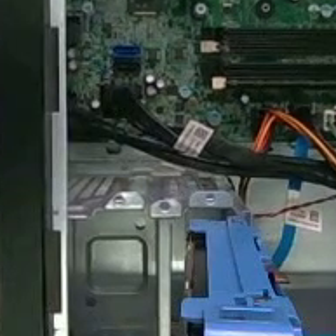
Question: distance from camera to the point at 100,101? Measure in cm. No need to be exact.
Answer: About 40 cm.

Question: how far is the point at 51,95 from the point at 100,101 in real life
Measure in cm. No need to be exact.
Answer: Approximately 15 cm.

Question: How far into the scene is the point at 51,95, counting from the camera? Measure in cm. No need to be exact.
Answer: The point at 51,95 sits about 26 cm away.

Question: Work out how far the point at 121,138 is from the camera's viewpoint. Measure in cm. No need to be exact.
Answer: About 37 cm from the camera.

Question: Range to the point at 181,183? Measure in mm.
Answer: Looks like 359 mm.

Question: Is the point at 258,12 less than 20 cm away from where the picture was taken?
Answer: no

